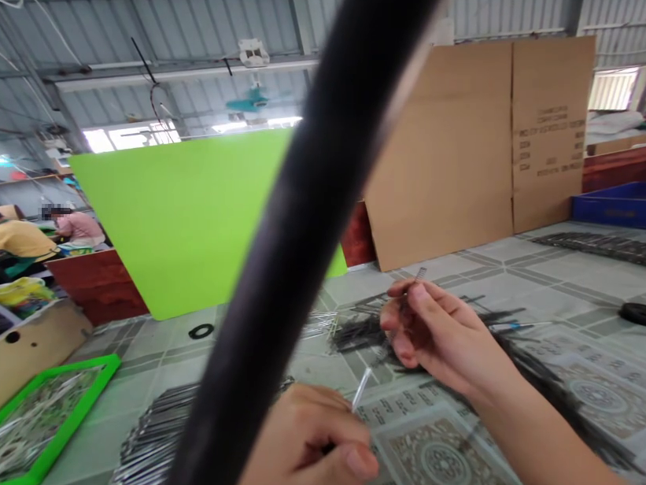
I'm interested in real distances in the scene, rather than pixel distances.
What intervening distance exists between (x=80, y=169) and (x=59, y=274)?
1.274 feet

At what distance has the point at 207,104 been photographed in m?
2.978

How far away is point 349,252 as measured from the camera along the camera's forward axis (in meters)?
0.865

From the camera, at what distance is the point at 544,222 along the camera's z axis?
1094 millimetres

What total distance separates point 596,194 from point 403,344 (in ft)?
4.647

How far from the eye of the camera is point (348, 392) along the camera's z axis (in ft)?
1.387

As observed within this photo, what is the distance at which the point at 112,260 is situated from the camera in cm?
63.3

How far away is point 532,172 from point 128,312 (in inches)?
60.26

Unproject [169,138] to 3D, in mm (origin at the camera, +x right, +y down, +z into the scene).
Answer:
(-2032, -1837, 3051)

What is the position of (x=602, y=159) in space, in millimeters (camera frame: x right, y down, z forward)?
(1103, -437, 1063)

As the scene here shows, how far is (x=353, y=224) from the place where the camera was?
809 millimetres

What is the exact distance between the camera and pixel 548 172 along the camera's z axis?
991mm

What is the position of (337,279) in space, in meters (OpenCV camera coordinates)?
(0.045, 0.156, 0.802)

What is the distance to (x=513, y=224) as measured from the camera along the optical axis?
103.5 cm

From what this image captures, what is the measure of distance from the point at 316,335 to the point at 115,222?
2.098ft

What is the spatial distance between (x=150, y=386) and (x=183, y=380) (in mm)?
67

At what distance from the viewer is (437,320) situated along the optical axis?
0.619 ft

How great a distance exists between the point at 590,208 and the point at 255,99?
154.5cm
